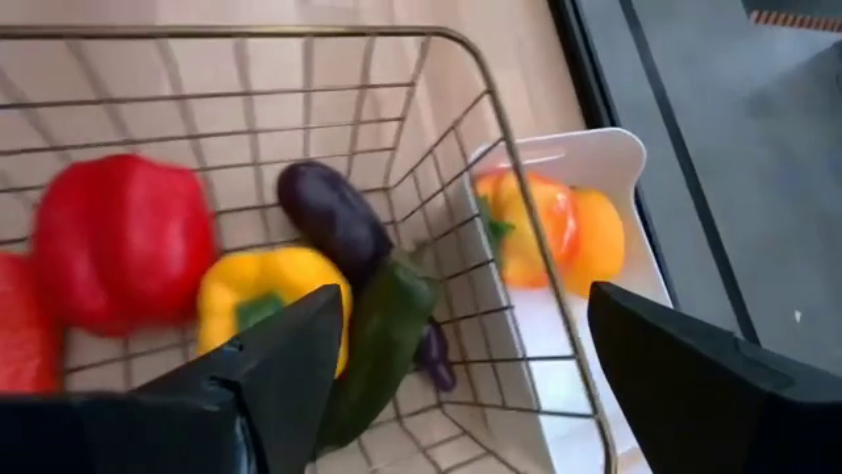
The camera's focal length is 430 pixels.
1. A scan reads the image's pixels row by row starting from the bottom. Which does it reach first, the purple eggplant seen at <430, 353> or the small red pepper seen at <124, 254>?
(a) the purple eggplant (b) the small red pepper
a
2. Suppose wrapping paper unrolled sideways across the frame reached the purple eggplant first and the small red pepper seen at <124, 254> second. Which edge, right or left, did it start at?
(a) right (b) left
a
3. If a horizontal line sweeps down the photo from its top edge, which would it touch first, the small red pepper seen at <124, 254> or the purple eggplant?
(a) the purple eggplant (b) the small red pepper
b
4. A robot computes the horizontal offset from the small red pepper seen at <124, 254> to the purple eggplant in image pixels, with x increasing rightward. Is that offset negative or positive?
(a) negative (b) positive
b
